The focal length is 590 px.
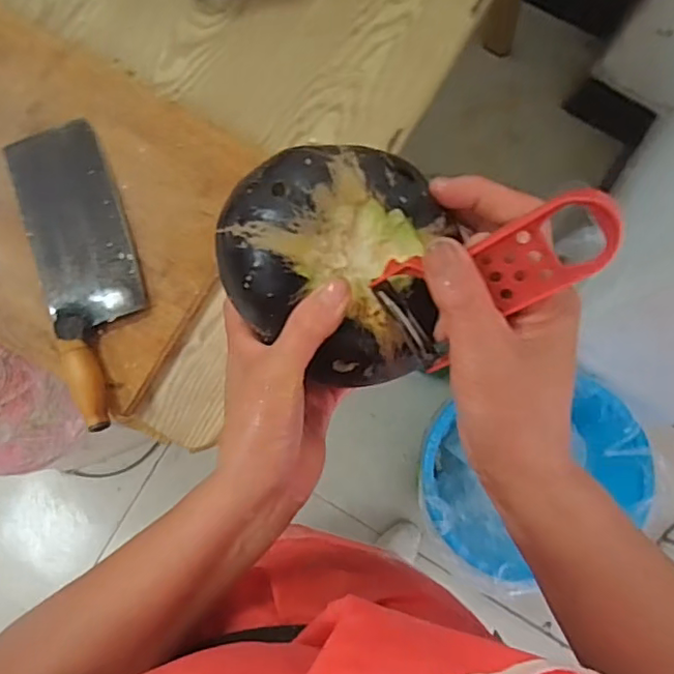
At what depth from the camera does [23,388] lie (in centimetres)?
90.9

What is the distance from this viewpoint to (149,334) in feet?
2.034

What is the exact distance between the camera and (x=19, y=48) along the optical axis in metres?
0.692

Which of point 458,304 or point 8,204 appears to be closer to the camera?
point 458,304

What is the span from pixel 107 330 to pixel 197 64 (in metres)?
0.321

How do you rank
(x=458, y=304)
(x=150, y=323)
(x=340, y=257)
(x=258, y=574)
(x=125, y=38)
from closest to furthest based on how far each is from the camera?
1. (x=458, y=304)
2. (x=340, y=257)
3. (x=258, y=574)
4. (x=150, y=323)
5. (x=125, y=38)

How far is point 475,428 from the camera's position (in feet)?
0.954

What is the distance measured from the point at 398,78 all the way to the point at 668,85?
77.2 cm

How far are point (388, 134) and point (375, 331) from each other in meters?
0.454

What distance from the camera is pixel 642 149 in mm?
1329

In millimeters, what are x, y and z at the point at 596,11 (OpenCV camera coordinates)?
(513, -645, 1453)

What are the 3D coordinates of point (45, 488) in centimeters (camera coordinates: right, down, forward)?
(-66.9, 34.2, 123.3)

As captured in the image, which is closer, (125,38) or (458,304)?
(458,304)

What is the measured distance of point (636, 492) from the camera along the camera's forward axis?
102.3cm

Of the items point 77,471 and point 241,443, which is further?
point 77,471

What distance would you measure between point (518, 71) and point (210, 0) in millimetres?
965

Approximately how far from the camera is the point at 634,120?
144.1 cm

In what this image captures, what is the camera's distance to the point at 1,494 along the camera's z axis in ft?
4.157

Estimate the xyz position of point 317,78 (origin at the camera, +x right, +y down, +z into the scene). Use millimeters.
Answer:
(-29, -277, 715)

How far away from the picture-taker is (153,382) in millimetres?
621

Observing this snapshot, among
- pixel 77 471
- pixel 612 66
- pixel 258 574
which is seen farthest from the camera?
pixel 612 66

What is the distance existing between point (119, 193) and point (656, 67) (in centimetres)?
106.4

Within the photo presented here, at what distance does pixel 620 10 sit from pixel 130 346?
50.55 inches
